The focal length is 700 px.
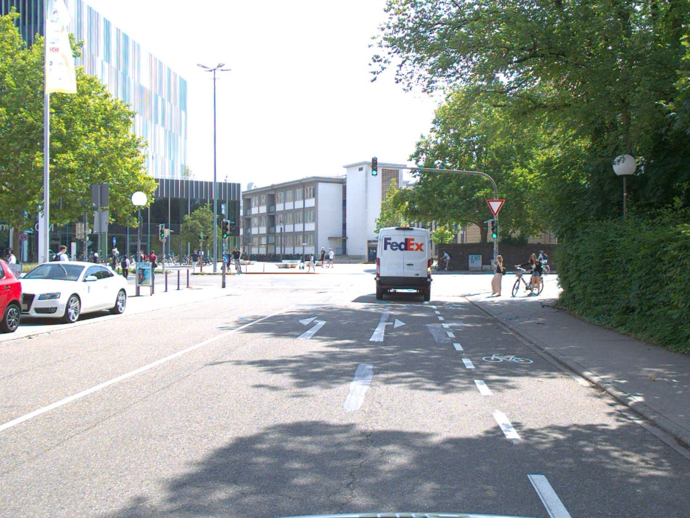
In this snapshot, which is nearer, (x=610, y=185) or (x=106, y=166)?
(x=610, y=185)

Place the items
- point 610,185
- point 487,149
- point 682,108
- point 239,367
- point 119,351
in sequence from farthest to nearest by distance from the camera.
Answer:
point 487,149 → point 610,185 → point 119,351 → point 682,108 → point 239,367

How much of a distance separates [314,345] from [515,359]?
136 inches

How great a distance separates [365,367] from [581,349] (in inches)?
167

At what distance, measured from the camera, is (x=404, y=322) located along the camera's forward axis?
16.7 m

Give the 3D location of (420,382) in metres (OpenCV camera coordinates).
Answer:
(0.94, 1.47, 8.66)

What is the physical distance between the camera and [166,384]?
847 centimetres

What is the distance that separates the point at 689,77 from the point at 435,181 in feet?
173

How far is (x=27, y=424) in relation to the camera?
21.5ft

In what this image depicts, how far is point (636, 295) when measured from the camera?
45.5ft

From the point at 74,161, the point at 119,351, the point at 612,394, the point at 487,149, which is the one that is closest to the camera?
the point at 612,394

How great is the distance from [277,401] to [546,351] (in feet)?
20.0

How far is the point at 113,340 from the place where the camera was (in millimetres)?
13472

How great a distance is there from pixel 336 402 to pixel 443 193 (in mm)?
54984

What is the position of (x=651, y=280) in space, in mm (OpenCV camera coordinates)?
(5806, 392, 12927)

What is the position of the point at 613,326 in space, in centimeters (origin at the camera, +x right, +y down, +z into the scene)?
(592, 142, 1510)

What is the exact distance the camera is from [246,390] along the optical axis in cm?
801

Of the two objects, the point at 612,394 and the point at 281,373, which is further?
the point at 281,373

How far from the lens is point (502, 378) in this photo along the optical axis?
356 inches

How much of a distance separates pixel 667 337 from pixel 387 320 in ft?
22.0

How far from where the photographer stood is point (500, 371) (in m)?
9.73

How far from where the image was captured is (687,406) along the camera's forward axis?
706 cm

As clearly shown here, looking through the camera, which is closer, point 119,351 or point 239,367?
point 239,367
